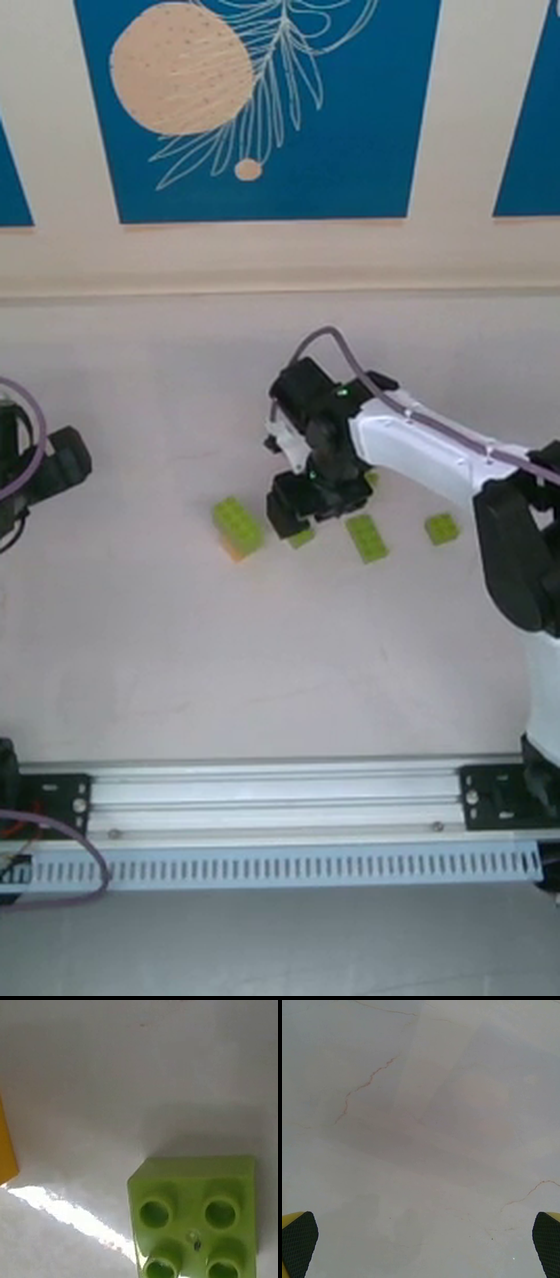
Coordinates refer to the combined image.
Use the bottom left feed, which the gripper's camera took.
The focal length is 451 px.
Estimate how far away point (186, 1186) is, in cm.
11.0
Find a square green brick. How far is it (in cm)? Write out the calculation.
Location: (195, 1222)
Edges: (132, 1223), (255, 1223)
Span in the image = 255 - 132 = 123 px
Physical span ~ 3.1 cm
Depth = focal length * physical span / span in the image = 451 * 3.1 / 123 = 11.4 cm
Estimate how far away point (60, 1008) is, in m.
0.12
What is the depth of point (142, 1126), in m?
0.13
